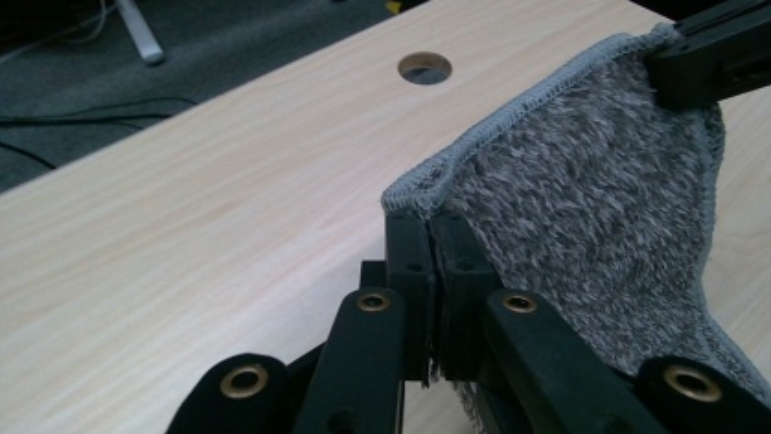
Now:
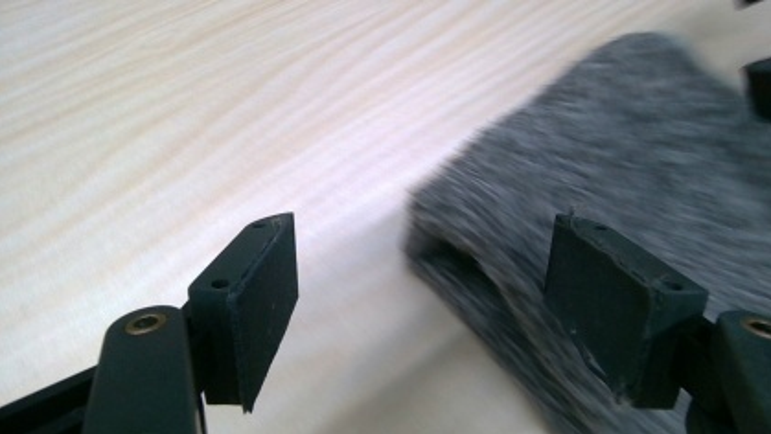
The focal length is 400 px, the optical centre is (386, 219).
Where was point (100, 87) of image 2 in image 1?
[179, 349]
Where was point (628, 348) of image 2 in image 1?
on the gripper
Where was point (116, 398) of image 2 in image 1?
on the gripper
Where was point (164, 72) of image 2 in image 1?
[233, 331]
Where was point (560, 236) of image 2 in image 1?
on the gripper
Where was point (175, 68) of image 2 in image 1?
[242, 327]
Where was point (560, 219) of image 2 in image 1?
on the gripper
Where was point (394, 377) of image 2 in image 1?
out of view
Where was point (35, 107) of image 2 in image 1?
[126, 374]
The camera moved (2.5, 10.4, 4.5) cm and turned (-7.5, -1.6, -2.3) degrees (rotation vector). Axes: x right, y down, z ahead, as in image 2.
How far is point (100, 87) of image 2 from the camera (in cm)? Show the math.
Same point in image 1: (179, 349)
Lens distortion: small
Without the rotation = (179, 349) rotated by (7.5, 1.6, 2.3) degrees = (195, 284)
Disparity in y = 284 - 87 = 197 px
Pixels from centre = 284 - 219 = 65 px
Depth = (focal length × move down - pixels from centre × move ahead) / disparity = (400 × 10.4 - 65 × 4.5) / 197 = (4160 - 292.5) / 197 = 3867.5 / 197 = 19.6 cm
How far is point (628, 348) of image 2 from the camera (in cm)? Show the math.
Same point in image 1: it moves with the camera, so can't triangulate
Estimated depth ≈ 7.2 cm
